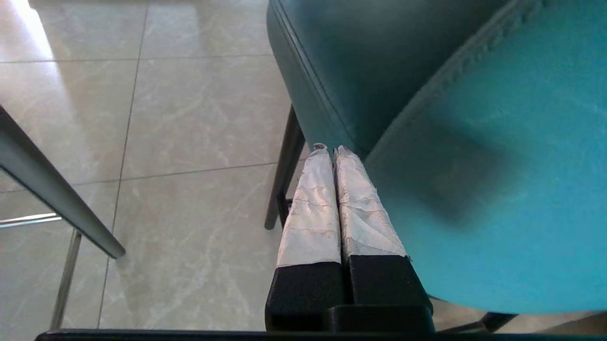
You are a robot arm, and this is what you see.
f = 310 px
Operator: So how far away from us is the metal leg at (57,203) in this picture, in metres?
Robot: About 0.499 m from the camera.
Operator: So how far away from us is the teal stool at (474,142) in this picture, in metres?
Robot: About 0.115 m from the camera.
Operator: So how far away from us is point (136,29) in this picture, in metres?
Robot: About 1.314 m from the camera.
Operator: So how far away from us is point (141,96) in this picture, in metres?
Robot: About 1.070 m from the camera.
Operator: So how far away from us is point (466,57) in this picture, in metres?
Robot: About 0.098 m from the camera.
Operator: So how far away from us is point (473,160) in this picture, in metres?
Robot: About 0.120 m from the camera.
